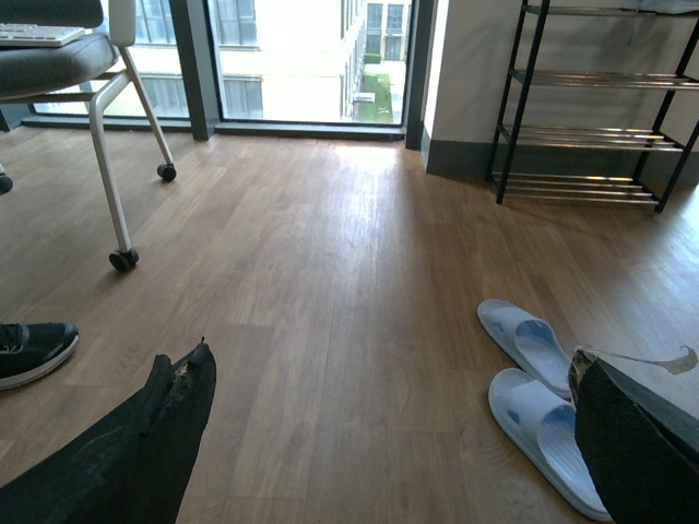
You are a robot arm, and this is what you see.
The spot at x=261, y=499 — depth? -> 56.6cm
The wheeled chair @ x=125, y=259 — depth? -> 99.6cm
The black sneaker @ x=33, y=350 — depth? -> 73.1cm
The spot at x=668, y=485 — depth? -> 7.2cm
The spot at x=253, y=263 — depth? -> 102.8cm
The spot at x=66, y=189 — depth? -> 141.3cm
